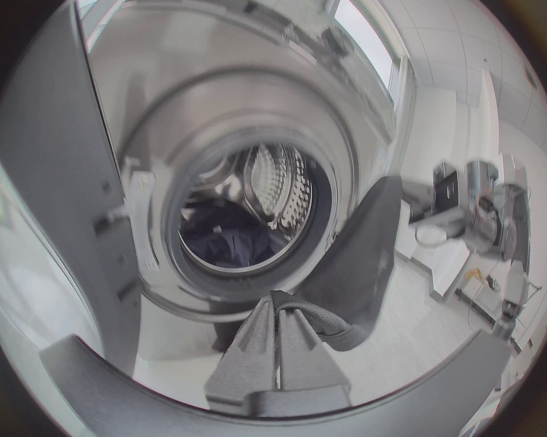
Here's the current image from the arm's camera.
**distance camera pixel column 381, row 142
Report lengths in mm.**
284 mm.

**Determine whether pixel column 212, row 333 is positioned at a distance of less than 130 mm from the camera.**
No.

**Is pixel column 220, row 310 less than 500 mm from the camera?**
Yes.

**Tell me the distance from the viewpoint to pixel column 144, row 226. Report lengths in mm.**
142 mm.

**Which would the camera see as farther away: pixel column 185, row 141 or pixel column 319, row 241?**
Pixel column 319, row 241.

